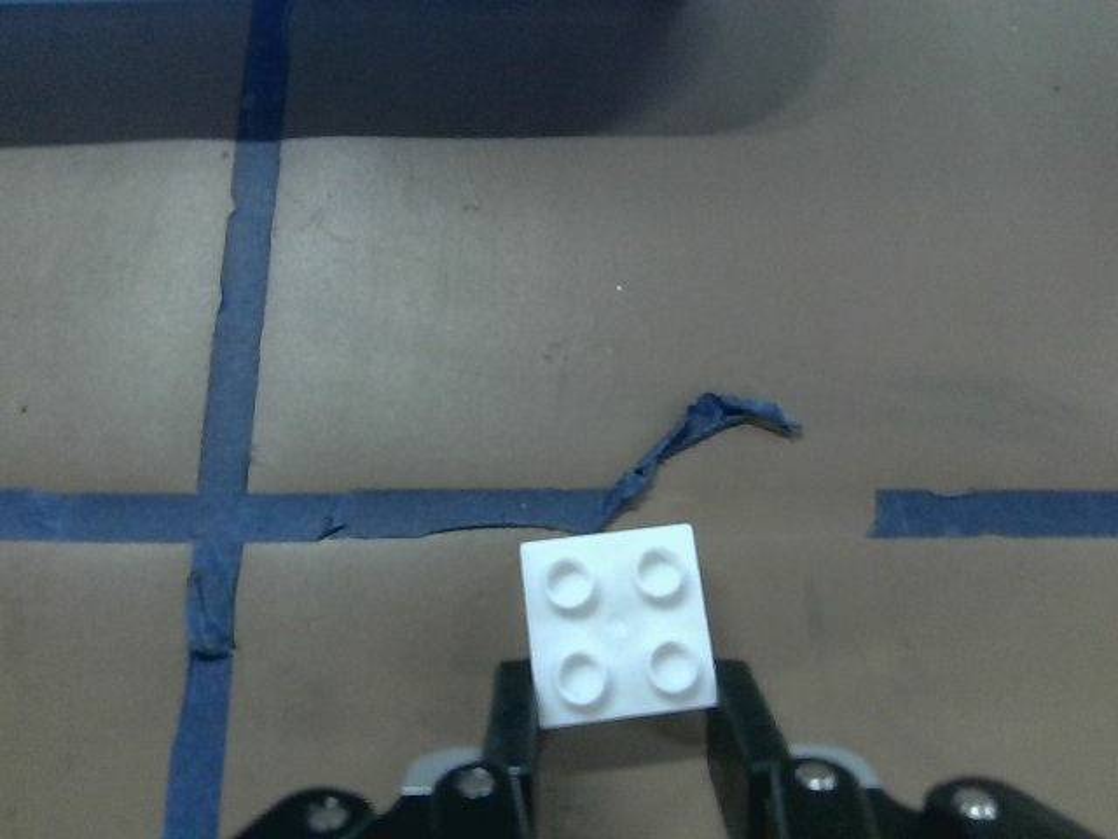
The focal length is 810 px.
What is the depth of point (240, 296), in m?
0.18
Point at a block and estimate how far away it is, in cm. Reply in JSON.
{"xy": [619, 637], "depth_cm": 14.5}
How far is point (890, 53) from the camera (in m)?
0.20
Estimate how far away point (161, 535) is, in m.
0.16
